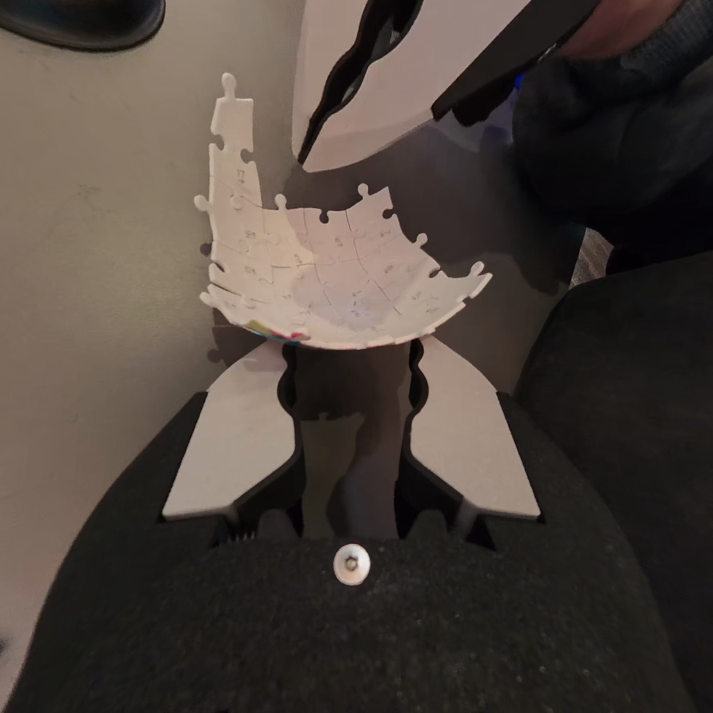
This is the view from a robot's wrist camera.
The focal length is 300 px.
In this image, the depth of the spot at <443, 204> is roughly 219 millimeters.
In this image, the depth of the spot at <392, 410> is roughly 170 millimeters.
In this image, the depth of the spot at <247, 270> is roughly 128 millimeters.
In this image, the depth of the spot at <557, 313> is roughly 254 millimeters.
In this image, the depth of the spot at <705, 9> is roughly 127 millimeters.
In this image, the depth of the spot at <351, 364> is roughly 162 millimeters.
